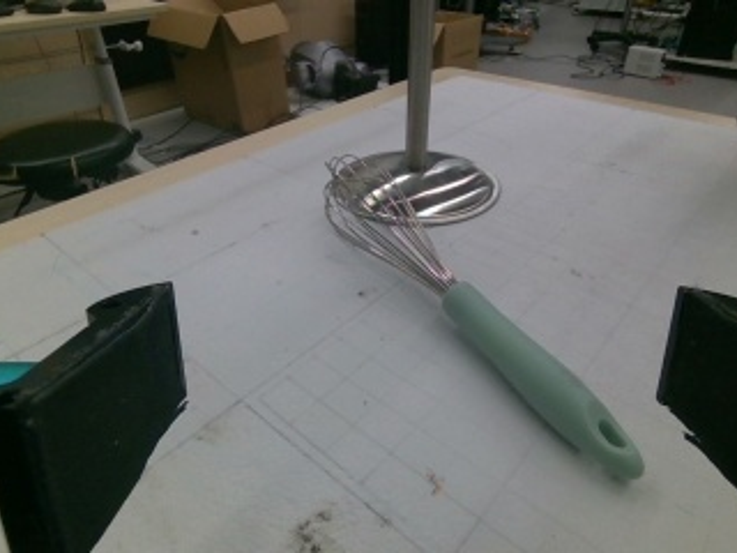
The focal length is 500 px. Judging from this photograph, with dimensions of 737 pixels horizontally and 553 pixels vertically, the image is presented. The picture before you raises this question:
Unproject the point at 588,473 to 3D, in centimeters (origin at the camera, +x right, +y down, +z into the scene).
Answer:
(9.7, 8.7, 21.8)

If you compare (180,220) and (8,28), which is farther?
(8,28)

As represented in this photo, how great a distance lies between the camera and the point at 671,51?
311.6 cm

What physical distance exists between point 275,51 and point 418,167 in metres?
2.045

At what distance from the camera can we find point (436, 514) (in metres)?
0.204

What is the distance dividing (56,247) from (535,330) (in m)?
0.348

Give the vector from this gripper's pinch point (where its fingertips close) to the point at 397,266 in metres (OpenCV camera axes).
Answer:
(0.010, -0.015, 0.233)

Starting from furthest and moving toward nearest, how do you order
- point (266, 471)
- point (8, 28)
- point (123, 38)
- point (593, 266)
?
point (123, 38) → point (8, 28) → point (593, 266) → point (266, 471)

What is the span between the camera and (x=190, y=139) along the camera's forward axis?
227.3cm

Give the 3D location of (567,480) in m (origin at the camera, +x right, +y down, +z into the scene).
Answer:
(0.087, 0.089, 0.216)

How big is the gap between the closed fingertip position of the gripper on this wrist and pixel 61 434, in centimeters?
7.4

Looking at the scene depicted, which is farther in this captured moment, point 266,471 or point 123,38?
point 123,38

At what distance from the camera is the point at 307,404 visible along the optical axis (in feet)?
0.828

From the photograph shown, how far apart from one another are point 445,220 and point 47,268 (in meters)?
0.294

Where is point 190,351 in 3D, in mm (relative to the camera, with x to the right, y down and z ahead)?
(-101, 42, 284)

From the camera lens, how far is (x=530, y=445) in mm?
230

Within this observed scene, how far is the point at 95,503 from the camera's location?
0.061 meters

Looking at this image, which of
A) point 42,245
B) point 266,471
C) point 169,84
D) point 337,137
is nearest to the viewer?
point 266,471

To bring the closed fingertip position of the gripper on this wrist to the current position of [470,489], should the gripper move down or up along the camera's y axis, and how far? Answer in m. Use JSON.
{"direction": "down", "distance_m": 0.084}

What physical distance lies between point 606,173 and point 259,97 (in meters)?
2.061

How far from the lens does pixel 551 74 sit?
303.5 centimetres

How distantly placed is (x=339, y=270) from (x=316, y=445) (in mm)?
141

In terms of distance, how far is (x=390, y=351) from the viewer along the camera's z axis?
282 mm

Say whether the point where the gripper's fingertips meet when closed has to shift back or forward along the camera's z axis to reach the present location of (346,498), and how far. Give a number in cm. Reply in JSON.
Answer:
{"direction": "forward", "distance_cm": 9.7}

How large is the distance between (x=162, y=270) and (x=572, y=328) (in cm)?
27.3

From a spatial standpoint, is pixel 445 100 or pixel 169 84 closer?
pixel 445 100

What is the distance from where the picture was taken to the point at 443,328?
29.6cm
